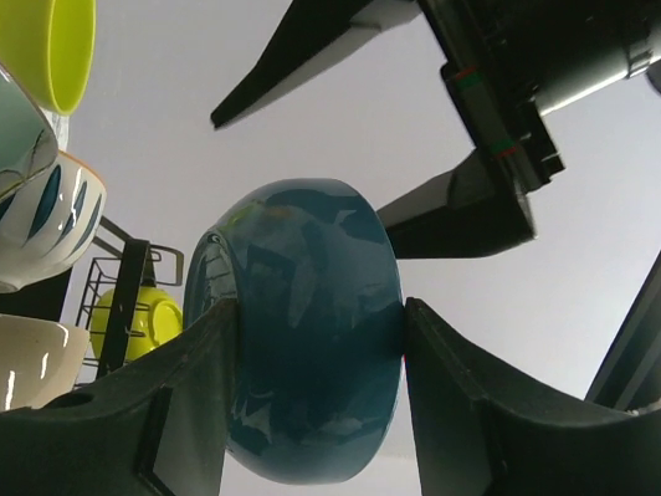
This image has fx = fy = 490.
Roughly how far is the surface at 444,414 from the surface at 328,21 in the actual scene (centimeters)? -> 12.6 cm
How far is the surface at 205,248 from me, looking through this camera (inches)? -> About 6.7 in from the camera.
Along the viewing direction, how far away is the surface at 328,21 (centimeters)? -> It's roughly 15.7 cm from the lens.
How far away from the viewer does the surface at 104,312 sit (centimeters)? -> 47.9 cm or so.
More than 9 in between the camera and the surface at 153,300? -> Yes.
